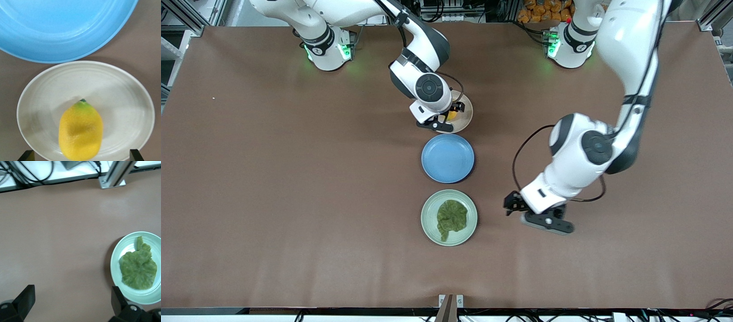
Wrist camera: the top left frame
Query: I need to line up with the beige plate at (x=134, y=97). How far sideways in m? Roughly is fine. Digits only. Use signs: + is right.
Result: 0.07
Query: I want to know the distance between the gripper fingertips and the blue plate at (x=50, y=22). Report lengths in m. Roughly is fine. Digits only.
Result: 0.15
Query: If the hand keeps moving straight where it points, how far until the fingertips are level with the beige plate at (x=134, y=97) in m? Roughly is fine. Digits only.
Result: 0.06
Query: Gripper vs the beige plate at (x=134, y=97) in the camera picture: move up or move down to point straight at it?
Result: up
